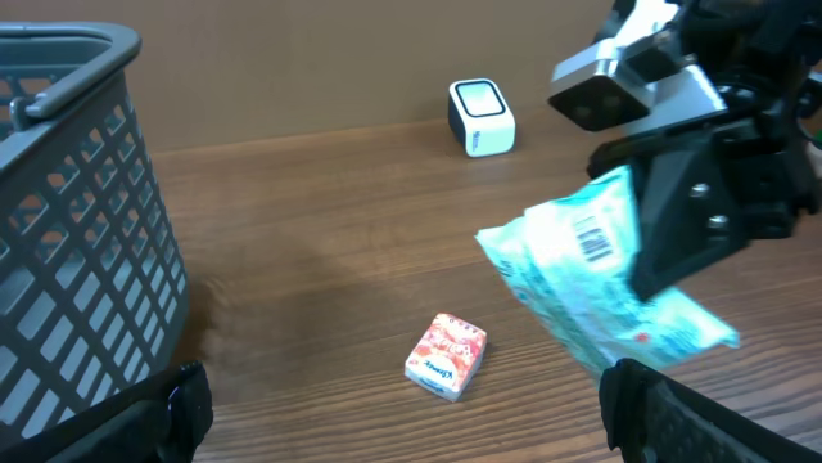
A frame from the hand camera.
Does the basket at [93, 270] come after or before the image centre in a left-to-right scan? before
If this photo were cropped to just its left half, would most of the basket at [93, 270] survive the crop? yes
